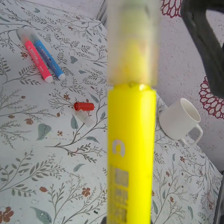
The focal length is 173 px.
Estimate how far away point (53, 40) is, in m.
0.434
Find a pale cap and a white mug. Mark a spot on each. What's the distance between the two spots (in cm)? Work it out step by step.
Pale cap: pixel (86, 119), depth ≈ 35.2 cm
White mug: pixel (180, 119), depth ≈ 47.4 cm
Difference across the image ≈ 22.7 cm
Depth difference = 47.4 − 35.2 = 12.2 cm
Distance = √(difference across the image² + depth difference²) = √(22.7² + 12.2²) = 25.8 cm
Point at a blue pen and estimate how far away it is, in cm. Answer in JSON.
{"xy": [49, 56], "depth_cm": 36.9}
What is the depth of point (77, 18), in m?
0.580
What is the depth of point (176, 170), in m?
0.447
